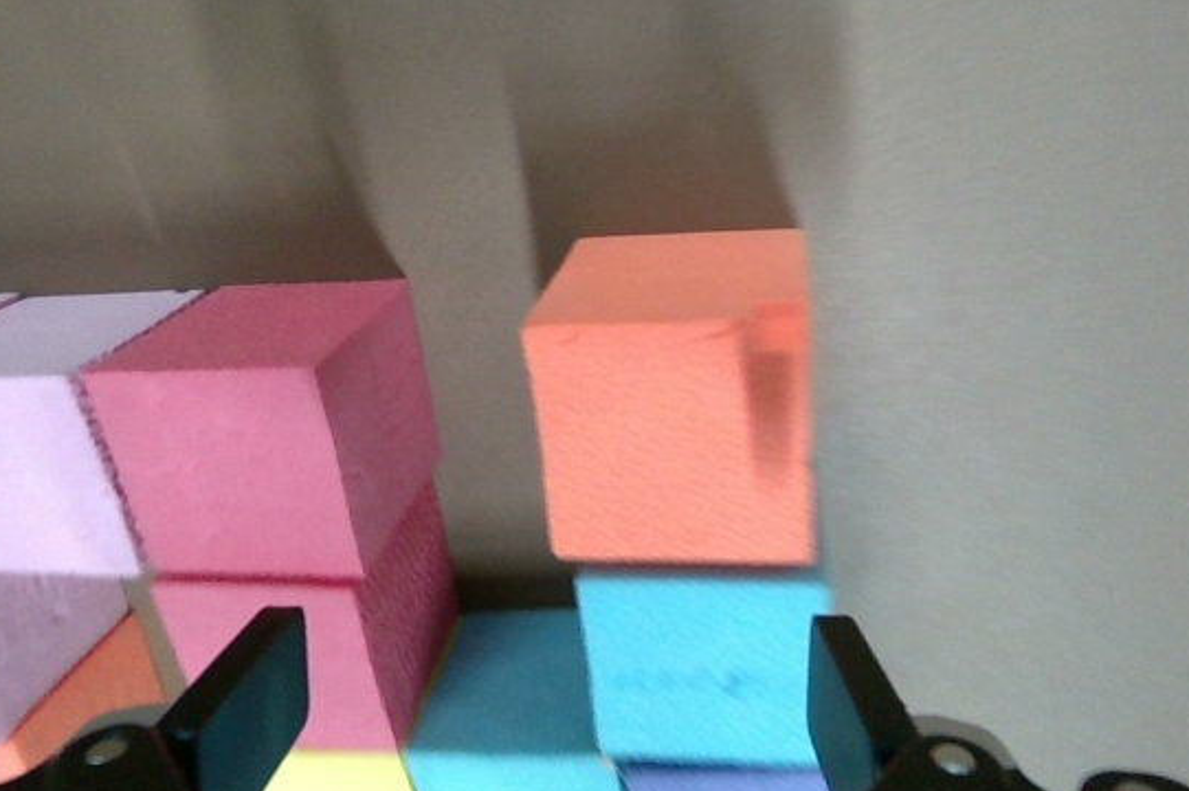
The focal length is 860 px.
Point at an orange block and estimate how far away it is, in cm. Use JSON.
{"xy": [667, 343], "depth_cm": 16.7}
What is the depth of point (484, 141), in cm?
22.1
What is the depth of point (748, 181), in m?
0.216
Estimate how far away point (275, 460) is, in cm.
20.2
